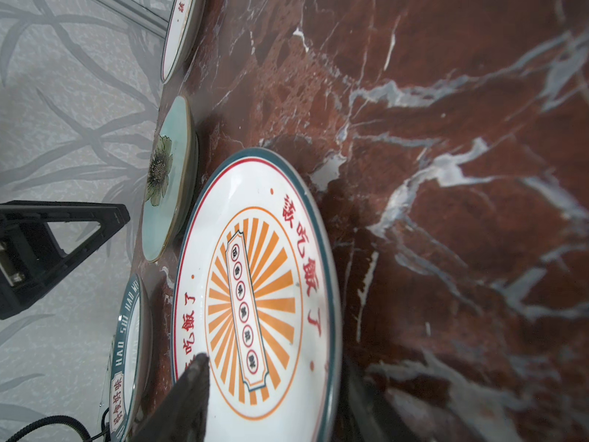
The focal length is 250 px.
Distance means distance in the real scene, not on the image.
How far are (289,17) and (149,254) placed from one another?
0.285m

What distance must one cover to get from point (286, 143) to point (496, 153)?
0.102 metres

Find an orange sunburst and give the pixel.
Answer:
(259, 291)

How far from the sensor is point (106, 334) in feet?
1.868

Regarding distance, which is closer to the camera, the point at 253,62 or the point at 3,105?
the point at 253,62

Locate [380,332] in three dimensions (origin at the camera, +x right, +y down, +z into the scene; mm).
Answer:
(30, 37, 92)

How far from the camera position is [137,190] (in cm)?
59.2

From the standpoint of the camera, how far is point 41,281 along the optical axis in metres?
0.151

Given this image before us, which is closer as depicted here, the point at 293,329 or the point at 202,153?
the point at 293,329

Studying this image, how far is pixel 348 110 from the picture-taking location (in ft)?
0.392

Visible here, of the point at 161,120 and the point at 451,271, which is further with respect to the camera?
the point at 161,120

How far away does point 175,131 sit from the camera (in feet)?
1.083

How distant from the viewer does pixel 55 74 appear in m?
0.480

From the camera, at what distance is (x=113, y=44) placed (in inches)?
21.28

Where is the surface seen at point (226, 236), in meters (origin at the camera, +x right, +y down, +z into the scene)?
(-0.051, 0.011, 0.179)

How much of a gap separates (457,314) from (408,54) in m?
0.089

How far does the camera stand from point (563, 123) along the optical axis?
0.222 feet

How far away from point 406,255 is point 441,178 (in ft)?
0.084

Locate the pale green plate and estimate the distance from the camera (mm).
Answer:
(171, 182), 323 mm
